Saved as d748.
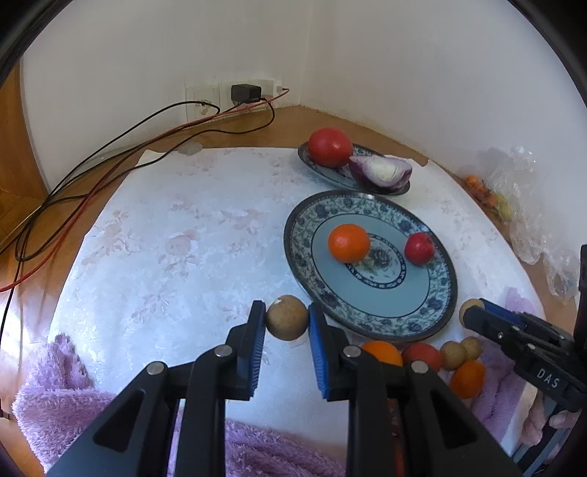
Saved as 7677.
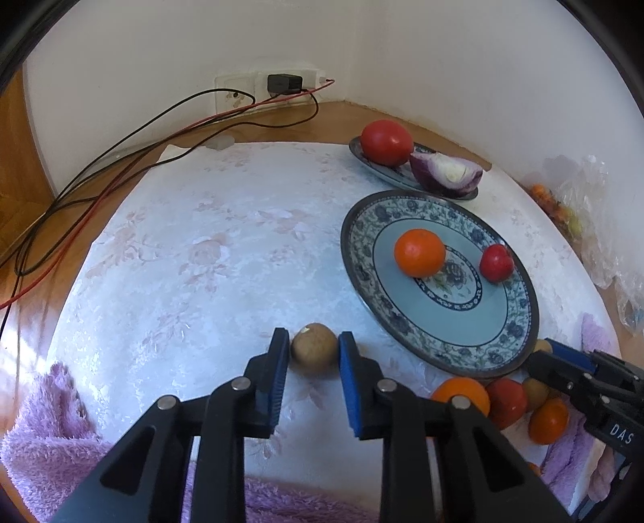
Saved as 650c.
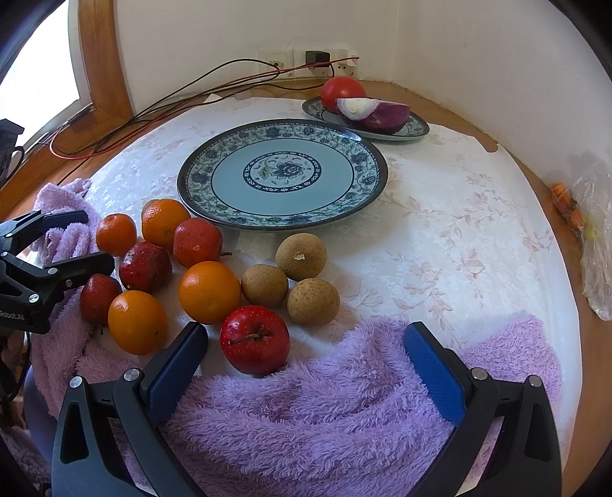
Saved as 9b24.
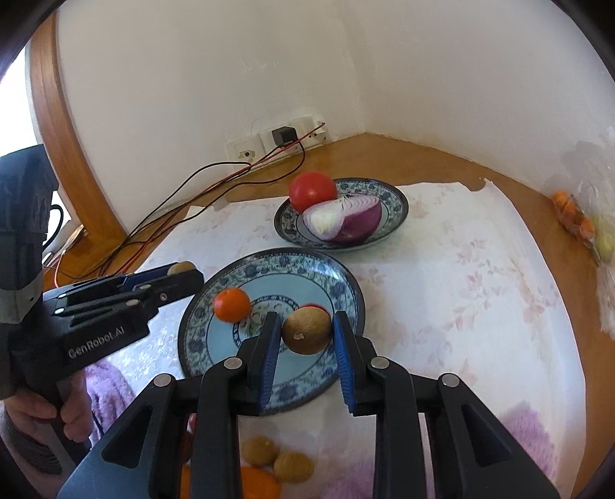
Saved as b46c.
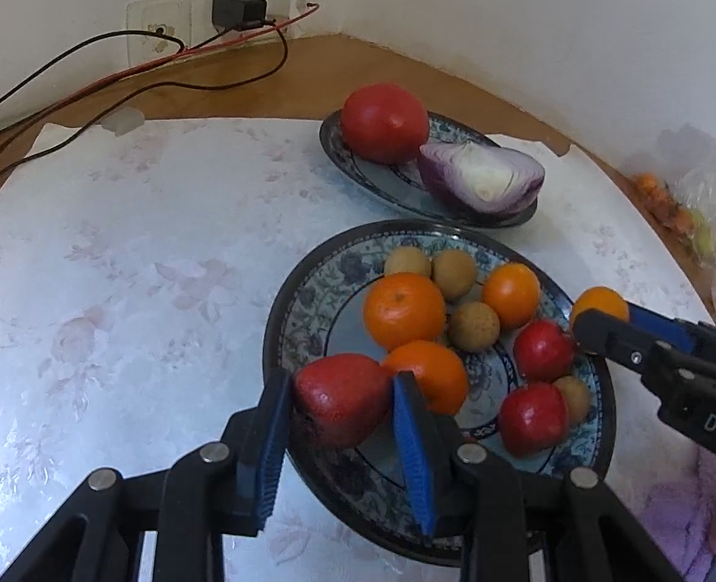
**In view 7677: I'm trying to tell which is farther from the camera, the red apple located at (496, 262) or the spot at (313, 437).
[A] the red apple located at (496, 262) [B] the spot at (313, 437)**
[A] the red apple located at (496, 262)

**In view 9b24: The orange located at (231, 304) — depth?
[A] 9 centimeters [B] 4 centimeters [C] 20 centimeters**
[C] 20 centimeters

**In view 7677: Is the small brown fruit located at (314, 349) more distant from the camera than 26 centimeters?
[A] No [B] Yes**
[A] No

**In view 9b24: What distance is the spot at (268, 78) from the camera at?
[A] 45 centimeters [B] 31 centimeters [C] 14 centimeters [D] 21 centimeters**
[A] 45 centimeters

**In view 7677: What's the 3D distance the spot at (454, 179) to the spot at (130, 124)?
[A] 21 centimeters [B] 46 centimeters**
[B] 46 centimeters

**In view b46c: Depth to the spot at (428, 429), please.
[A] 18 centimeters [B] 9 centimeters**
[B] 9 centimeters

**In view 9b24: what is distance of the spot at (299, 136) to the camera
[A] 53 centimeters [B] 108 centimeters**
[A] 53 centimeters

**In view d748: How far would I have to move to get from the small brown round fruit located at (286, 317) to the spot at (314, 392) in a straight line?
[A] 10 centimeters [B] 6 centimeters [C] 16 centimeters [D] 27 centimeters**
[B] 6 centimeters

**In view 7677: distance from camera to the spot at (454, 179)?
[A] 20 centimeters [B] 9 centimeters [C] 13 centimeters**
[A] 20 centimeters

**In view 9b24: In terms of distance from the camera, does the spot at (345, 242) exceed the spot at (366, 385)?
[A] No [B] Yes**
[B] Yes

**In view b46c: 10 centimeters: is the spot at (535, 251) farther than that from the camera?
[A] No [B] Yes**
[B] Yes

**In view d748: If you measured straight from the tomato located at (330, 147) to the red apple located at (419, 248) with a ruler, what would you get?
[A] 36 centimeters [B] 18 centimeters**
[B] 18 centimeters

